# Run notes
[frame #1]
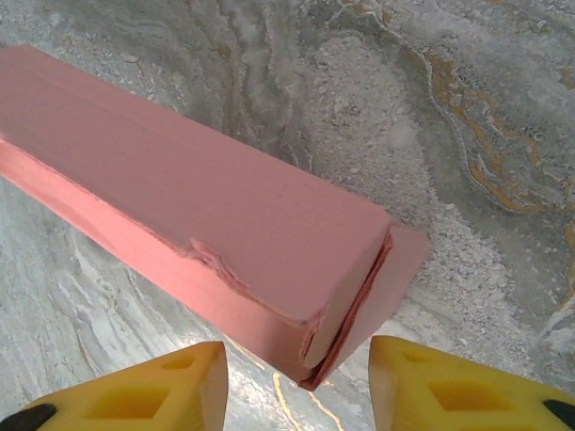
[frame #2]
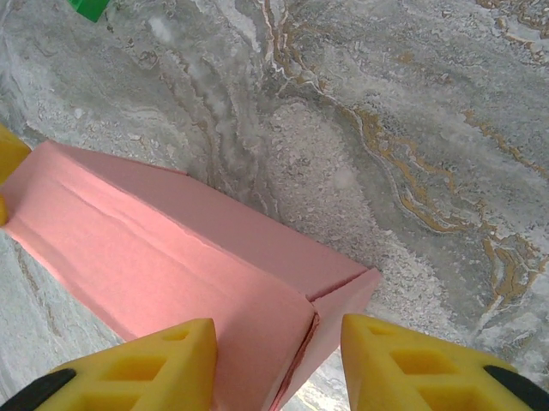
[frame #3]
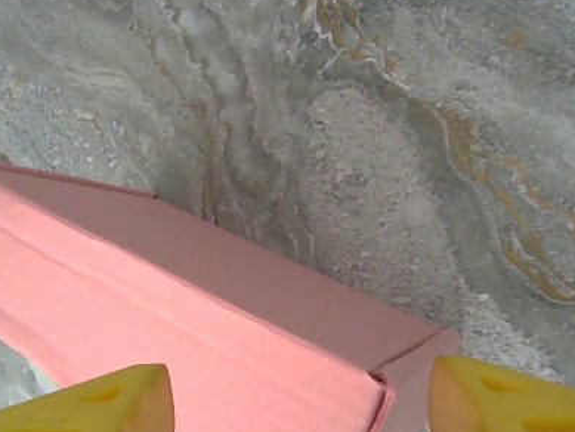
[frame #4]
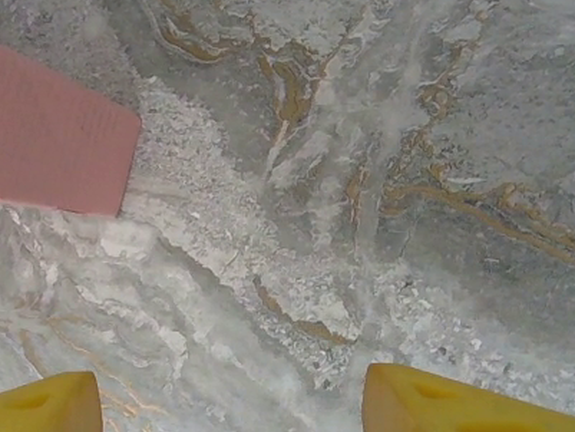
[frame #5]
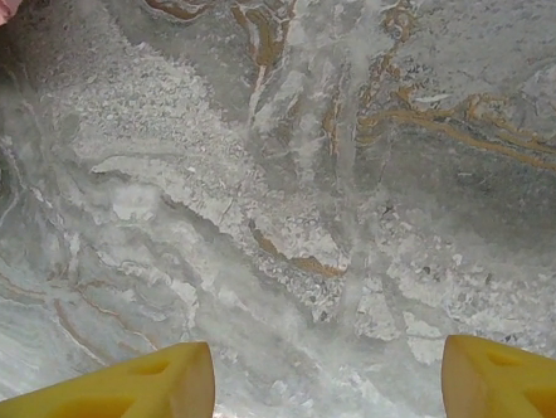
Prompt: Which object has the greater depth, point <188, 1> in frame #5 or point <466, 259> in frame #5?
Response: point <188, 1> in frame #5

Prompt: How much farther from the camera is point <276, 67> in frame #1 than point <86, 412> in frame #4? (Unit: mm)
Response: 137

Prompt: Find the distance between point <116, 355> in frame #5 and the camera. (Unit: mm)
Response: 211

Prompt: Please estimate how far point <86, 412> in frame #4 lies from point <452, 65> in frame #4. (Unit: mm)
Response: 157

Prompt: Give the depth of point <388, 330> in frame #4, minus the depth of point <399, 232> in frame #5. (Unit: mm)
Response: 32

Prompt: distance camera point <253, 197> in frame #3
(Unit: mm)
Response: 255

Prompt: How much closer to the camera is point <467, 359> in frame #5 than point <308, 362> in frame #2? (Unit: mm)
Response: 32

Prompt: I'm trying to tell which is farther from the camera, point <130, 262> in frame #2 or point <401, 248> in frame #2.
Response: point <401, 248> in frame #2

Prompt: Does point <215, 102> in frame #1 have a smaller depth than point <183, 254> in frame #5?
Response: no

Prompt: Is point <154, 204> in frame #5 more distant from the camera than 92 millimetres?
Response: yes

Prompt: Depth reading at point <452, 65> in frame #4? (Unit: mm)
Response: 190

